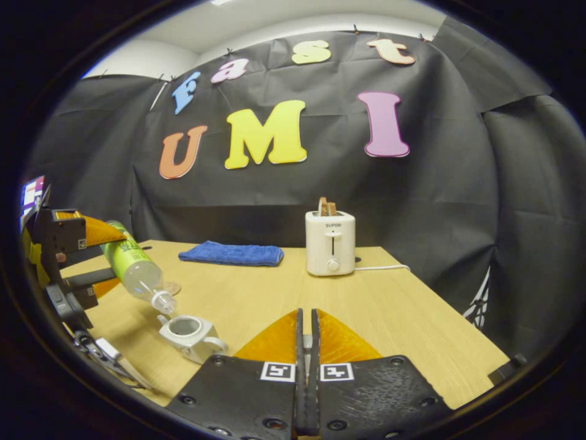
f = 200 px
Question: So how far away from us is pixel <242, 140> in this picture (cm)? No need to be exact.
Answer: 73cm

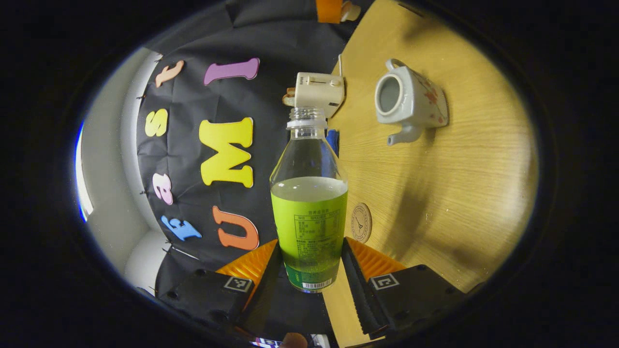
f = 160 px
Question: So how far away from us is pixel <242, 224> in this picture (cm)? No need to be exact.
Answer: 73cm

